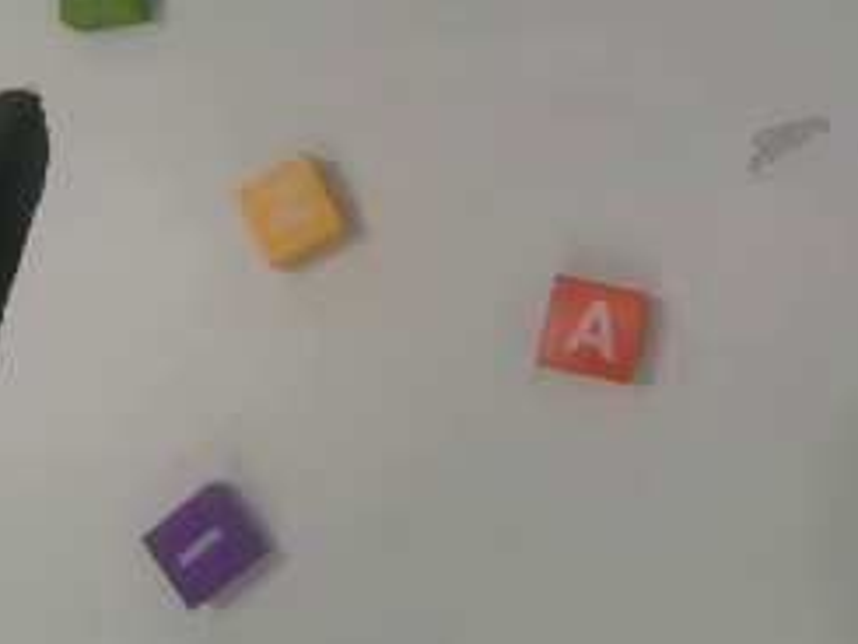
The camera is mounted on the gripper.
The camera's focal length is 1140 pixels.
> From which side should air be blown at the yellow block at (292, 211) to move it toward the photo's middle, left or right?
Left.
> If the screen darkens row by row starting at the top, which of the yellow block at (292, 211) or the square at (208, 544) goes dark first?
The yellow block.
